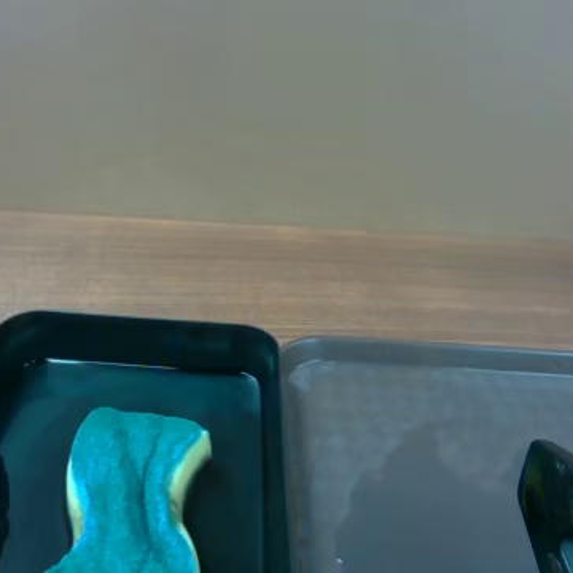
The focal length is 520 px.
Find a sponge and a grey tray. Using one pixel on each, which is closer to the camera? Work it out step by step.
Sponge: pixel (139, 454), depth ≈ 26.5 cm
Grey tray: pixel (417, 416), depth ≈ 35.5 cm
Comparison: 26.5 < 35.5
Answer: sponge
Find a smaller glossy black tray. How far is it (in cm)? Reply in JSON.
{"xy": [61, 365], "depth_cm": 36.1}
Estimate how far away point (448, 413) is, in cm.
36.1
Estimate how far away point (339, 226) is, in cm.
63.1
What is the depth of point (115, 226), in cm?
57.4
